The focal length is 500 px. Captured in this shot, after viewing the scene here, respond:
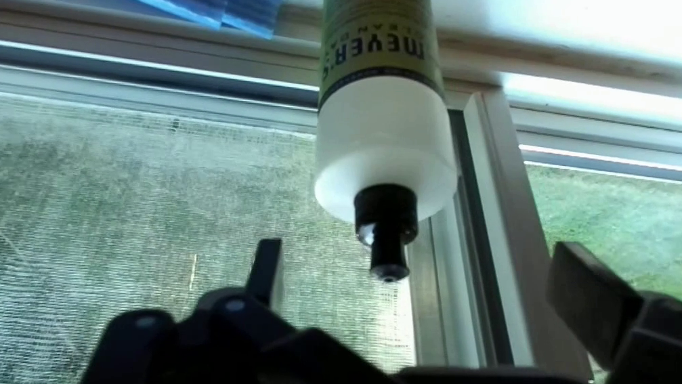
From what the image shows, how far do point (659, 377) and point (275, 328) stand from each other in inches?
2.80

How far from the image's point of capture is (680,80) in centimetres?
40.2

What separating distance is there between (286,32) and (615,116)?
28.1 centimetres

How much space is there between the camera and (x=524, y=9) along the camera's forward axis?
0.348 metres

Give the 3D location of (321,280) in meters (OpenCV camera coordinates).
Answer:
(-0.013, 0.059, 0.326)

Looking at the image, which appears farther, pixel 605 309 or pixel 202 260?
pixel 202 260

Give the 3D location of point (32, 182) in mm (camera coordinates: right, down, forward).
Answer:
(-200, -6, 315)

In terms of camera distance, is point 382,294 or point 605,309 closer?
point 605,309

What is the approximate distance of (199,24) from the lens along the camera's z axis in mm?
319

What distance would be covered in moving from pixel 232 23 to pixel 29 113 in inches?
6.28

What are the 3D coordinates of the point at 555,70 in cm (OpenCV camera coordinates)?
(15.9, -9.0, 38.0)

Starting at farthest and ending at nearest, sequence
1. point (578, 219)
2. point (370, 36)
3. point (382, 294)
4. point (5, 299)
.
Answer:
point (578, 219) → point (382, 294) → point (5, 299) → point (370, 36)

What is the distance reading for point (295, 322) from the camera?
307 millimetres

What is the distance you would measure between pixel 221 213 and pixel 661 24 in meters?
0.332

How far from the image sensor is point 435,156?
0.184 meters

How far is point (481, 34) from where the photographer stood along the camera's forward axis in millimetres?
364

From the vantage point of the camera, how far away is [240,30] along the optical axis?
33.6cm

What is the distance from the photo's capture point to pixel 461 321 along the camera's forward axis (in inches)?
11.35

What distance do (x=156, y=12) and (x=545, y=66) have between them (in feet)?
0.913

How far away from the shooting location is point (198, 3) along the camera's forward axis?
308 mm

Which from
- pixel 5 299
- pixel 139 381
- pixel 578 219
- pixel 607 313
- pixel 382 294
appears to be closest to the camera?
pixel 139 381

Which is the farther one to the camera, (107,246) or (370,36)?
(107,246)

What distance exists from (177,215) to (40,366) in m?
0.116
